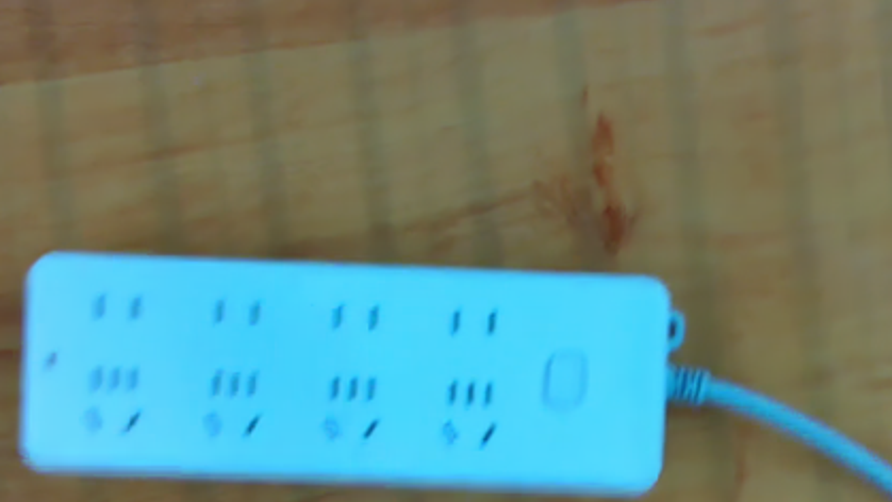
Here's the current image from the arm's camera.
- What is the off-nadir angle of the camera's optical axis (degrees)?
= 5
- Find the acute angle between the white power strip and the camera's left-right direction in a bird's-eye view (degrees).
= 2
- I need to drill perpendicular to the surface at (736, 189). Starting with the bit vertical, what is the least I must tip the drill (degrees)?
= 0
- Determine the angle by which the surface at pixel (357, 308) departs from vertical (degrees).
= 89
